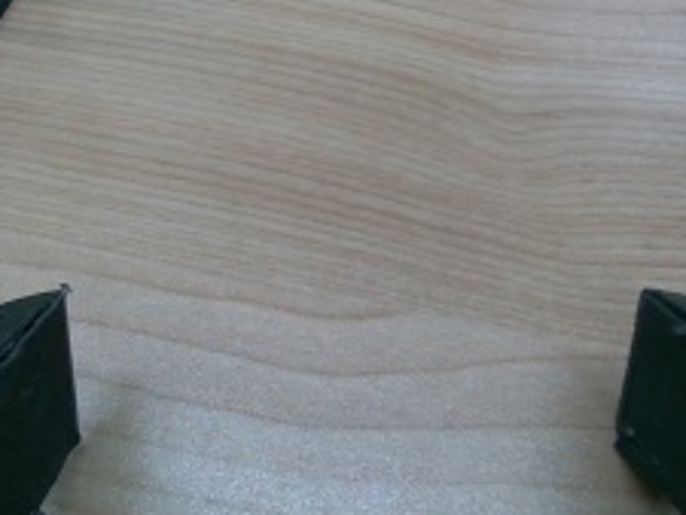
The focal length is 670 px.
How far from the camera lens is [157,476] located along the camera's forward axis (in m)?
0.096

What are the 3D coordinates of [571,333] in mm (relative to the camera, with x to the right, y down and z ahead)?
(37, 12, 110)

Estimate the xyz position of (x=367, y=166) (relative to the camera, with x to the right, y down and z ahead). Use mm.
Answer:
(4, -17, 127)

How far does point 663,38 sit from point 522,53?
0.030m

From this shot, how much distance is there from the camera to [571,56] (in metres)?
0.143

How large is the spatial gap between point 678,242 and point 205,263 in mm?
82

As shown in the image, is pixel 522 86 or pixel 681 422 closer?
pixel 681 422

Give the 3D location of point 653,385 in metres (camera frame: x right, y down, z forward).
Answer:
(0.037, 0.016, 0.082)

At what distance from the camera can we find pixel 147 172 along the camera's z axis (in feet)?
0.409

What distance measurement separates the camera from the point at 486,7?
0.492 ft

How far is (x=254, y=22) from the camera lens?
146 mm

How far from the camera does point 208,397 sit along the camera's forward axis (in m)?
0.102

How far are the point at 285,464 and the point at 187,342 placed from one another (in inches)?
1.01

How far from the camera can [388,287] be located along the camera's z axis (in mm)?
113

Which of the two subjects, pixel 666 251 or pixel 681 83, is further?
pixel 681 83

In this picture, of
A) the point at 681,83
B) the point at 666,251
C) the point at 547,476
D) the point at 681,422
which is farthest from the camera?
the point at 681,83

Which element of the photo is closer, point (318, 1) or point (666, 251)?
point (666, 251)

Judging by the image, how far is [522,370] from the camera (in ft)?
0.350

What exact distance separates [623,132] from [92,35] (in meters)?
0.112

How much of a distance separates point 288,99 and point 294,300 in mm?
46

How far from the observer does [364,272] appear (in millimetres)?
115

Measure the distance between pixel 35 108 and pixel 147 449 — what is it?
77mm

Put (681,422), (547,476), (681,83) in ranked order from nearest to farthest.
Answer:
(681,422) → (547,476) → (681,83)
